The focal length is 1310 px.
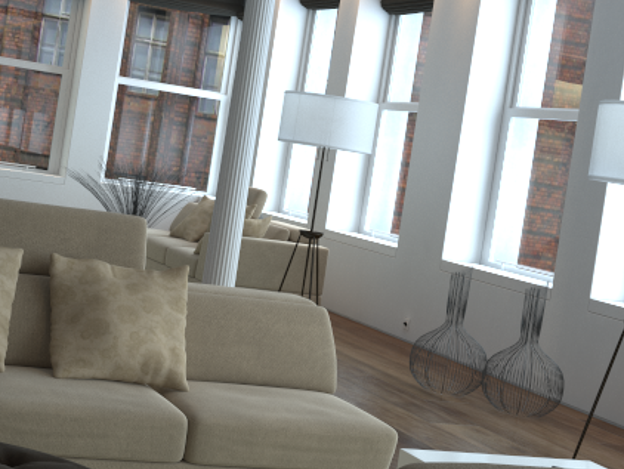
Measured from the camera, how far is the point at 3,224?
468 cm

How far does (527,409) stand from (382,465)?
11.2 ft

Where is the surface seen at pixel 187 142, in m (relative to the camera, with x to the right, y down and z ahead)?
(-1.42, -1.04, 14.84)

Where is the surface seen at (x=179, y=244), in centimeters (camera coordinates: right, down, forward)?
(-111, 9, 1098)

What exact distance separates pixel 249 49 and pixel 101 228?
2579 mm

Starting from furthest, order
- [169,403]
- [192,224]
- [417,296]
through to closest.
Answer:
1. [192,224]
2. [417,296]
3. [169,403]

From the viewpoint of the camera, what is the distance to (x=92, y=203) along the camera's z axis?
46.4 feet

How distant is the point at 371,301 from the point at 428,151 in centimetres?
135

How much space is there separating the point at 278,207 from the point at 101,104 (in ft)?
7.70

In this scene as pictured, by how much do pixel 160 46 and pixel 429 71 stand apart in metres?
5.23

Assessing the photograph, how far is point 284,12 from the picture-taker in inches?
518

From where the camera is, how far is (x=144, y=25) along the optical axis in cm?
1451

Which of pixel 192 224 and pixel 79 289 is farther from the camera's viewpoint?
pixel 192 224

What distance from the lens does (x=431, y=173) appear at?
32.8 feet

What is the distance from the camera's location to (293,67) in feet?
43.5

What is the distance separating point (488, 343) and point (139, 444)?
5.12 metres

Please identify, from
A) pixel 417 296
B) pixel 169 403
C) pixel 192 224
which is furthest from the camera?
pixel 192 224

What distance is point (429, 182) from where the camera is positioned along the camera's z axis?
9.99 metres

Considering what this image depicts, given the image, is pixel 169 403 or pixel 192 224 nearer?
pixel 169 403

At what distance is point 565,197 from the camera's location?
29.5ft

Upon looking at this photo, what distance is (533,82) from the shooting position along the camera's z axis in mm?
9555

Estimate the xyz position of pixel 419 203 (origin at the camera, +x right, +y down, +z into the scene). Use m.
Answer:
(0.81, -0.24, 10.11)

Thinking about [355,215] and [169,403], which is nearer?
[169,403]
